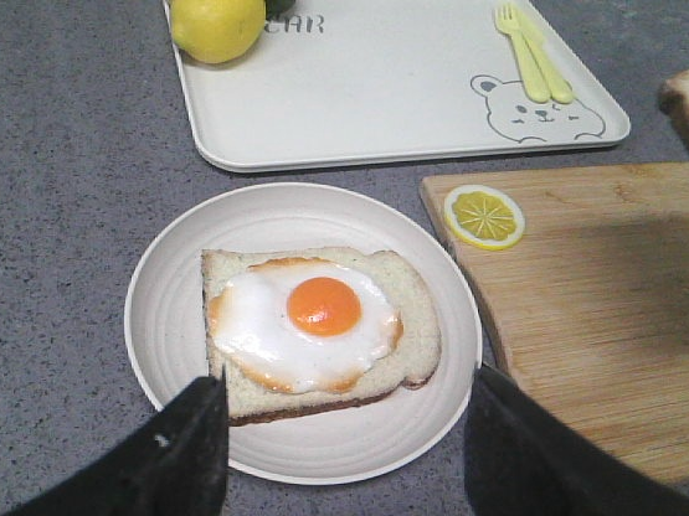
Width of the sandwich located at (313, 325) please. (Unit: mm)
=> 132 millimetres, roughly.
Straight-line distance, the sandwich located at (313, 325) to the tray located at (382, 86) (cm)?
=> About 27.5 centimetres, straight-line.
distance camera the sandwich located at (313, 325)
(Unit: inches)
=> 13.1 inches from the camera.
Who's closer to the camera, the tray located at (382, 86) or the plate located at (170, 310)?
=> It looks like the plate is nearer.
